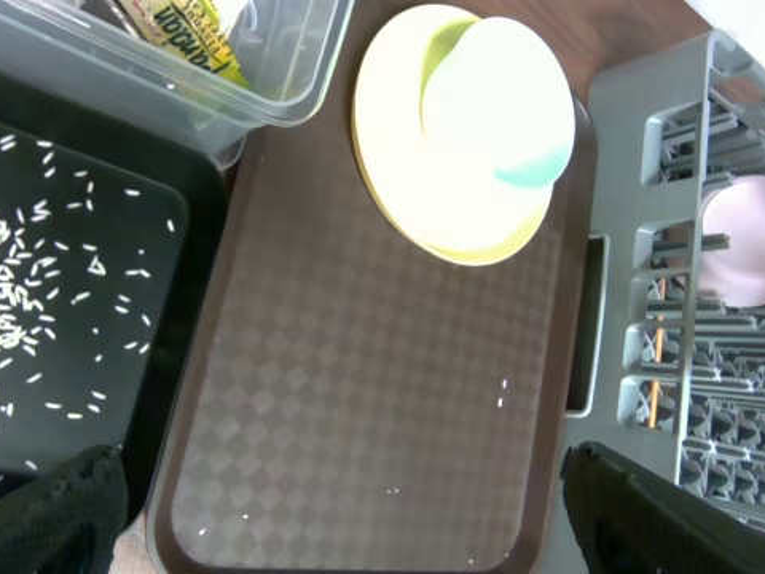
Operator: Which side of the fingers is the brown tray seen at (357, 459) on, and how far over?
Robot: 1.0 centimeters right.
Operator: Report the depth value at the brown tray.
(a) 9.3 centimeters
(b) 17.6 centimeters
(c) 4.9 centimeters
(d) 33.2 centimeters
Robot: d
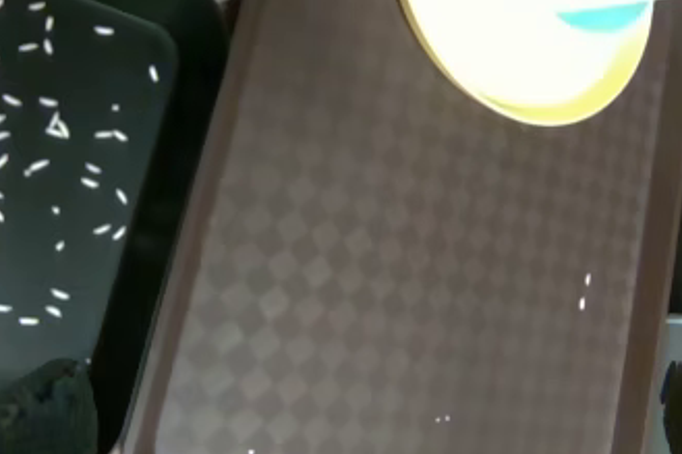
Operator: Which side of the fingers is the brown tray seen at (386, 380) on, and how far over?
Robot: 0.5 centimeters right.
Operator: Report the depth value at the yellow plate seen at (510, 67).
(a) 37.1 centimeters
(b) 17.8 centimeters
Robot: a
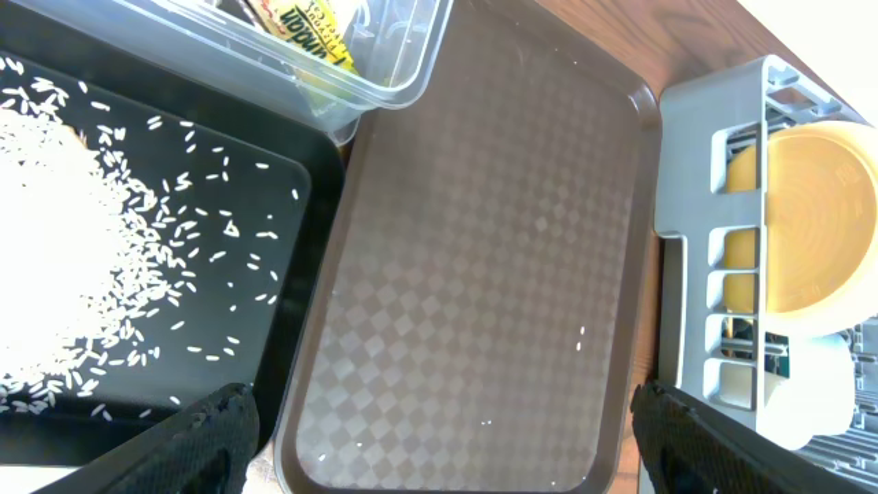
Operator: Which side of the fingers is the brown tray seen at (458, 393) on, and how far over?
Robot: 1.2 centimeters right.
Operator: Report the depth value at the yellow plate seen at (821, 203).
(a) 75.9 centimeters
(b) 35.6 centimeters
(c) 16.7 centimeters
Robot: b
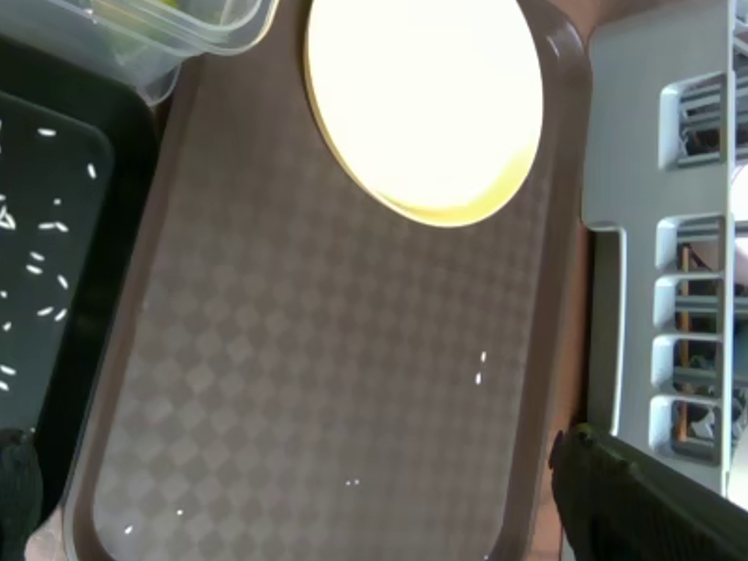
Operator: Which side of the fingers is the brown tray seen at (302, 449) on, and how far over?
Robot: 0.5 centimeters right.
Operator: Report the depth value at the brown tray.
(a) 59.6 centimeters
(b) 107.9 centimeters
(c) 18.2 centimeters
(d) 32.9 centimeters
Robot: d
